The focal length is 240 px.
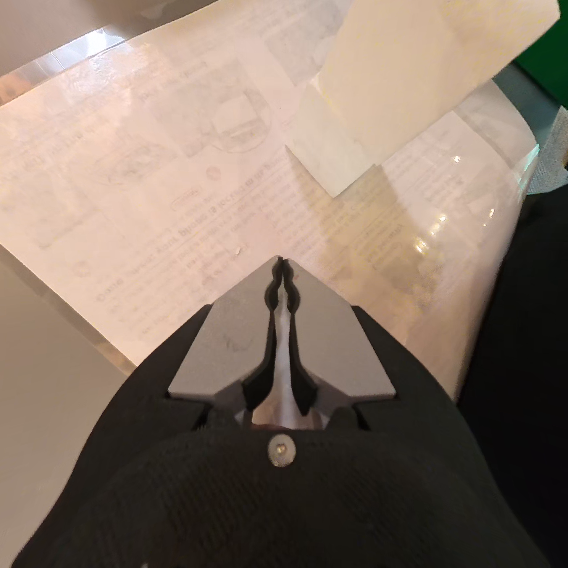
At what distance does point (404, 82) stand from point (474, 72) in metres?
0.021

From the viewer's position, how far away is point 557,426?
0.407 feet

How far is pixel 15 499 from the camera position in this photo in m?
0.114

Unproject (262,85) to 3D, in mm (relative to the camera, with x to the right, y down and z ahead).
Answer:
(-14, -126, 151)

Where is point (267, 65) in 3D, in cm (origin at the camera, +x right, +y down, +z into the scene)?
(-1.1, -14.0, 15.3)

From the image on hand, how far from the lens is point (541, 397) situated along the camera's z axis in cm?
13.4

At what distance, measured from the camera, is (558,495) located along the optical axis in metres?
0.115

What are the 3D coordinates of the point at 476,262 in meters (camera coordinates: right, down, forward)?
(0.149, -0.017, 0.184)

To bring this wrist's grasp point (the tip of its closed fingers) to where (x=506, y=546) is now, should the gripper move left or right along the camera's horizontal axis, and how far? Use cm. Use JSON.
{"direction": "right", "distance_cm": 3.8}

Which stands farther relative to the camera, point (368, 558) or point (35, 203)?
point (35, 203)

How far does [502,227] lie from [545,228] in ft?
0.079

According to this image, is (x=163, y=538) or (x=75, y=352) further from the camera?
(x=75, y=352)

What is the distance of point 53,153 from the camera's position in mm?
121

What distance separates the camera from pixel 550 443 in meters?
0.124

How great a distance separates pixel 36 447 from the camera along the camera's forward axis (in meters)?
0.117

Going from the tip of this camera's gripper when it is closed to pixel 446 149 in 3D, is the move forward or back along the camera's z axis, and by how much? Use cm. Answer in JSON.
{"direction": "forward", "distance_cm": 3.2}

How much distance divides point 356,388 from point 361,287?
0.102m

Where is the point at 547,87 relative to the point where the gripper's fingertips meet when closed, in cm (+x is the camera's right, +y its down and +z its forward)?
(24.5, -16.7, 6.9)

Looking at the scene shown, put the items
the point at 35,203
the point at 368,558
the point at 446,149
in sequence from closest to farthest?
the point at 368,558, the point at 35,203, the point at 446,149

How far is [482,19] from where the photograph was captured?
62 millimetres

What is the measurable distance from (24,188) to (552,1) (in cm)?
20.3

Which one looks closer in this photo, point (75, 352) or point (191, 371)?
point (191, 371)

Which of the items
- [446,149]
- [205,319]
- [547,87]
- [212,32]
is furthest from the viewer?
[547,87]

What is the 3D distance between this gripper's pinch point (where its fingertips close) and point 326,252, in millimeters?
29

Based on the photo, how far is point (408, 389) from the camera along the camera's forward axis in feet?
0.215

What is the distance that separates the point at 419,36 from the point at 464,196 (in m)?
0.149

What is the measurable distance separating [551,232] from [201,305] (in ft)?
0.813
